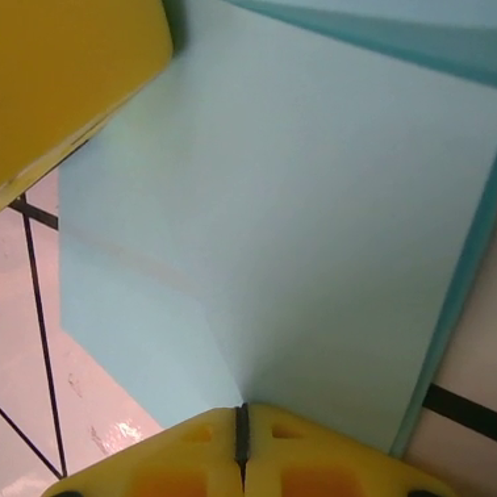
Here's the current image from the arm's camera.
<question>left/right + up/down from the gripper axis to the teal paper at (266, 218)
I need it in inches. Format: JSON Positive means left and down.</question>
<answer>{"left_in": -0.1, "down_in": -1.6}</answer>
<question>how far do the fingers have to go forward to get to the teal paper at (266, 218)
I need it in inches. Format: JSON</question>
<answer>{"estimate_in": 0.2}</answer>
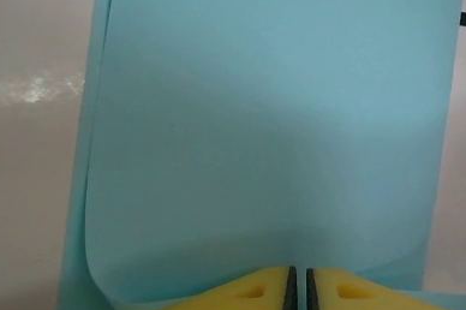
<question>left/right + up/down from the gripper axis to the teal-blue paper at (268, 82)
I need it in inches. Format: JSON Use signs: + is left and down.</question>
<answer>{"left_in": 0.3, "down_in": -1.5}</answer>
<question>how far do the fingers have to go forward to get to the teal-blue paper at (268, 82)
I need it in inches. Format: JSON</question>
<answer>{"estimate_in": 0.6}</answer>
